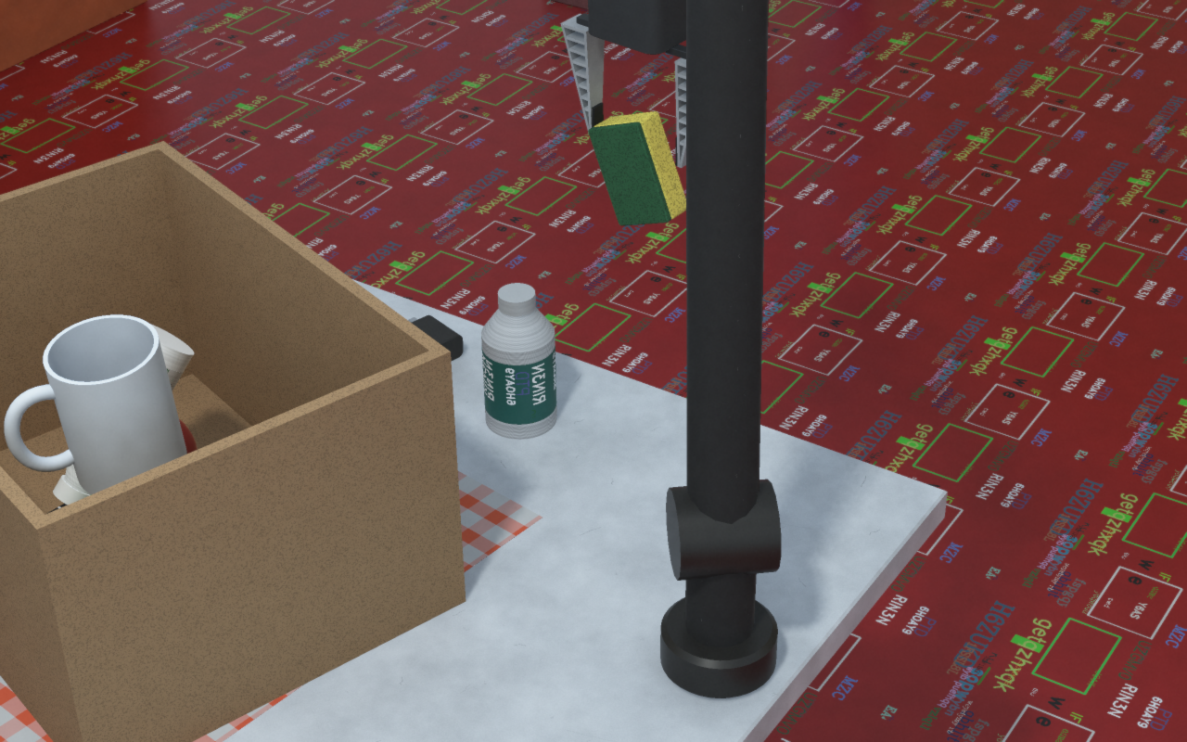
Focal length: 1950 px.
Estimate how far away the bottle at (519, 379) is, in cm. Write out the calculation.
True size ≈ 13.1 cm
Edge pixels: (516, 283), (521, 439)
Size in pixels = √((521 − 516)² + (439 − 283)²) = 156 px
Depth = focal length × true size ÷ size in pixels = 1950 × 13.1 ÷ 156 = 163.8 cm
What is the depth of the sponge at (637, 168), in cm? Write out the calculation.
True size ≈ 9.0 cm
Edge pixels: (621, 116), (655, 222)
Size in pixels = √((655 − 621)² + (222 − 116)²) = 111 px
Depth = focal length × true size ÷ size in pixels = 1950 × 9.0 ÷ 111 = 158.1 cm
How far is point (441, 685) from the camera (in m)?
1.358
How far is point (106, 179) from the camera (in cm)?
153.8
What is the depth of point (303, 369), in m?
1.487
